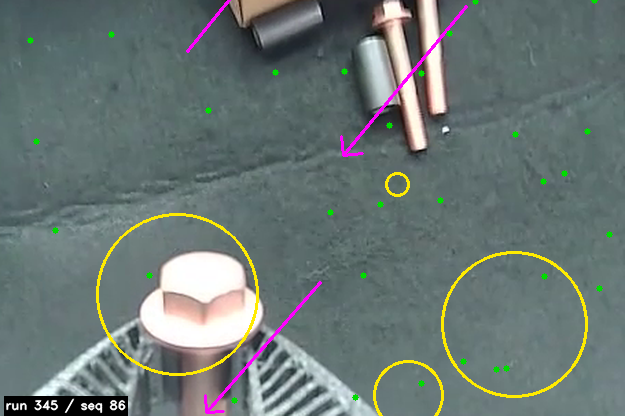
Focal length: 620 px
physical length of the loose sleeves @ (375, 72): 3.9 centimeters
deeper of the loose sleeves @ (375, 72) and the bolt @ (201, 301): the loose sleeves
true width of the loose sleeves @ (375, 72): 1.8 centimeters
